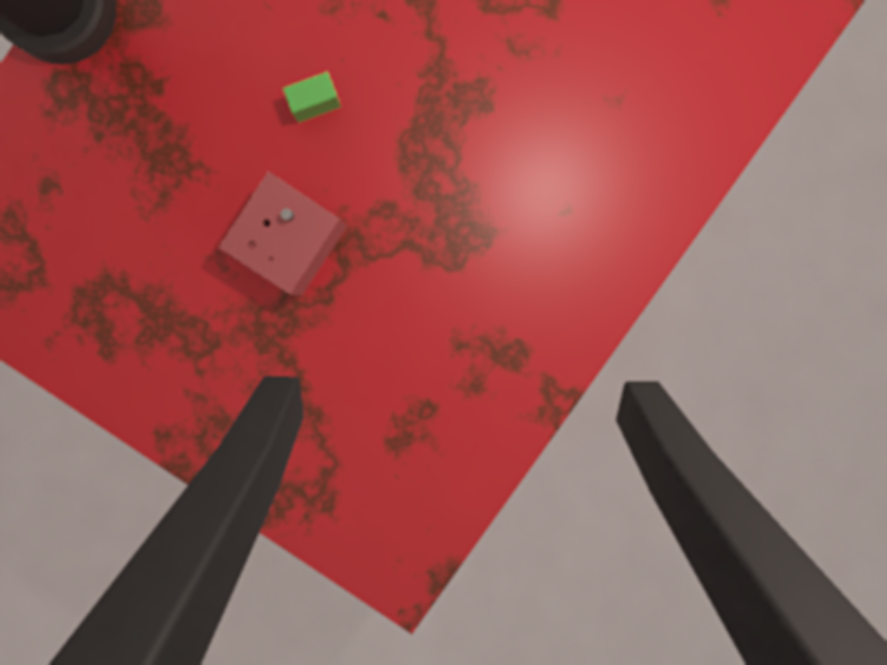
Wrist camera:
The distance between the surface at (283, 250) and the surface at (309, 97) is 12.2 cm.
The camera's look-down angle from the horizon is 87°.
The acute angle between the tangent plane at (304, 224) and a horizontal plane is 1°.
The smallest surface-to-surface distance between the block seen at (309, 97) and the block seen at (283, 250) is 5.1 cm.
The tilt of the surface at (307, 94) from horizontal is 1°.
